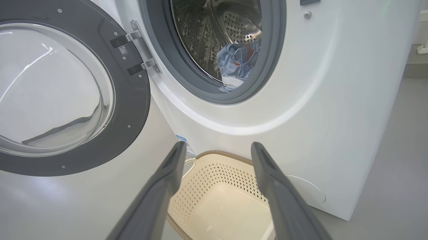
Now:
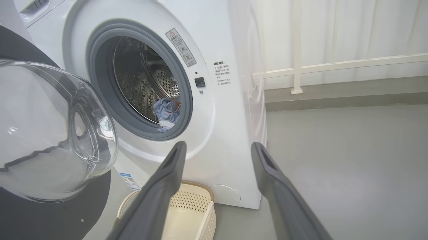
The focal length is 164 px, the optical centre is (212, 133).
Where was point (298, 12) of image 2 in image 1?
out of view
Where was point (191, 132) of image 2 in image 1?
[269, 95]
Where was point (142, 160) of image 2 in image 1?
[199, 126]
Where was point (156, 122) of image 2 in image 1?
[218, 80]
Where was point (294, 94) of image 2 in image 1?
[422, 55]
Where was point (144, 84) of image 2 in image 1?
[207, 32]
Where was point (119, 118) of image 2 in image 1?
[176, 72]
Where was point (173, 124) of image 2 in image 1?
[242, 81]
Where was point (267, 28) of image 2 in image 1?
out of view
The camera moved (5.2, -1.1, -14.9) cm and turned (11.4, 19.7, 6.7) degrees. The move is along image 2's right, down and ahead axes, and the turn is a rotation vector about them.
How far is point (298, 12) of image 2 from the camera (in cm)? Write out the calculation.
Match in image 1: out of view, so can't triangulate
Depth by eye ≈ 97.4 cm
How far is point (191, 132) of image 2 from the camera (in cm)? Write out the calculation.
Match in image 1: (269, 95)
Lens distortion: small
Corrected for the turn = (269, 95) rotated by (-11.4, -19.7, -6.7) degrees = (207, 127)
Disparity in x = 207 − 191 = 16 px
Pixels from centre = 207 − 212 = -5 px
Depth = (focal length × move right − pixels from centre × move ahead) ÷ disparity = (164 × 5.2 − (-5) × (-14.9)) ÷ 16 = (852.8 − 74.5) ÷ 16 = 778.3 ÷ 16 = 48.6 cm
